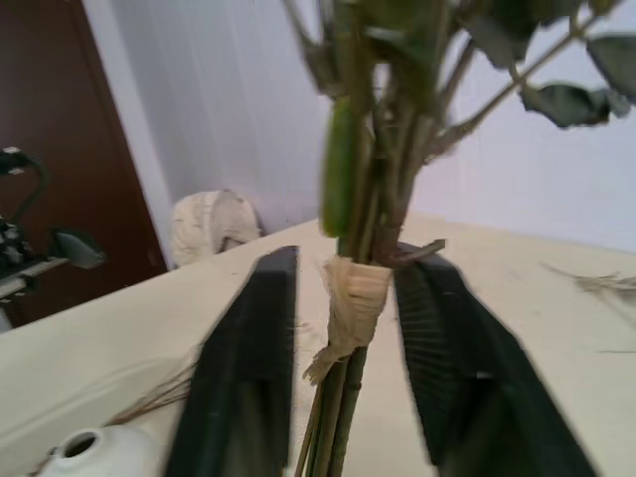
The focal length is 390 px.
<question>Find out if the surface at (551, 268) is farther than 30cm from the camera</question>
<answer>yes</answer>
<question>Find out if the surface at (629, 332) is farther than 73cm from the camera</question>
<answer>no</answer>
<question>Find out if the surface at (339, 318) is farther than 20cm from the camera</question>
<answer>no</answer>
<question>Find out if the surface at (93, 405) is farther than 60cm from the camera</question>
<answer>no</answer>
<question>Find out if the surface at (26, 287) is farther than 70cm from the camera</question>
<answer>no</answer>
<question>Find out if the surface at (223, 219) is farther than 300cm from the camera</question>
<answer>no</answer>
